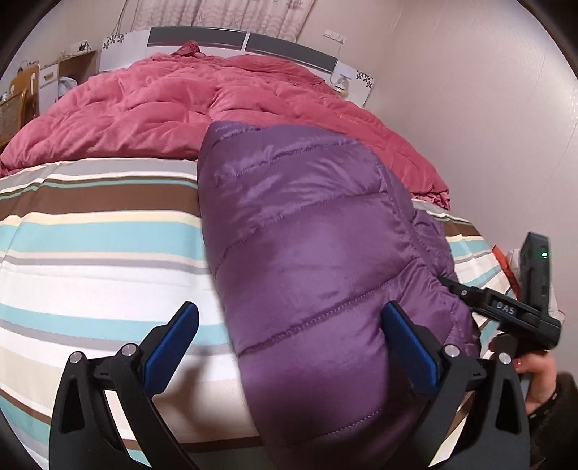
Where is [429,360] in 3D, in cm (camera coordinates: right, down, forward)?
(5.6, 4.7, 6.5)

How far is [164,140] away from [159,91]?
11.43 inches

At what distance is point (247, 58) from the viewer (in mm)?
1312

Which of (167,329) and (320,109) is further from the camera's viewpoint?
(320,109)

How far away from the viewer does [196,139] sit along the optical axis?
1.330ft

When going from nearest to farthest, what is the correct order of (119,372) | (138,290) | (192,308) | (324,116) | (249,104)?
1. (119,372)
2. (192,308)
3. (138,290)
4. (249,104)
5. (324,116)

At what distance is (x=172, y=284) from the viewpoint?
16.0 centimetres

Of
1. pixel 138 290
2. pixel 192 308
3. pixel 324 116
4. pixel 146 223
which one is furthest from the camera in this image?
pixel 324 116

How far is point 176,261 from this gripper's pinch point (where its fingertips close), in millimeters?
109

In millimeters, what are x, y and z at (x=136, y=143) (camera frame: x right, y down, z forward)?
(-316, -203, 345)

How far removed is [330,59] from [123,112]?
215.9cm

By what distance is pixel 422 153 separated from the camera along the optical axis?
149.9cm

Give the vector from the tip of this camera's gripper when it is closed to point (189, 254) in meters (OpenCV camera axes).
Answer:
(-0.090, -0.023, 0.056)

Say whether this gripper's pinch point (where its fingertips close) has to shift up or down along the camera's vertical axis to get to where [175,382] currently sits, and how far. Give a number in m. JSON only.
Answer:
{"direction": "down", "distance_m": 0.061}

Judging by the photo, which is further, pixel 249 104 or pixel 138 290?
pixel 249 104

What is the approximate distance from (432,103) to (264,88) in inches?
58.76

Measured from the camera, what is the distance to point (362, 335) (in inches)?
4.12

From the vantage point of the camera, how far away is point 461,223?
605 millimetres

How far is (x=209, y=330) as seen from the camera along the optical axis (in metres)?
0.15

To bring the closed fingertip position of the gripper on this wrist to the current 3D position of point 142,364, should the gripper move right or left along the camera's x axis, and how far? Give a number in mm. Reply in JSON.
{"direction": "left", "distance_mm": 56}

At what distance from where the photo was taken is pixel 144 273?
154mm

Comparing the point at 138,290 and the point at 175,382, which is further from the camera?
the point at 138,290

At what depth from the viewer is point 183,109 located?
18.26 inches

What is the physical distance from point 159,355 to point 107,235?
15.9 cm

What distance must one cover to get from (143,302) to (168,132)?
15.91 inches

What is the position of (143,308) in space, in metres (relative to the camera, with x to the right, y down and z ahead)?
(-0.110, 0.051, 0.136)

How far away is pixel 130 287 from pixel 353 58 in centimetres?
269.0
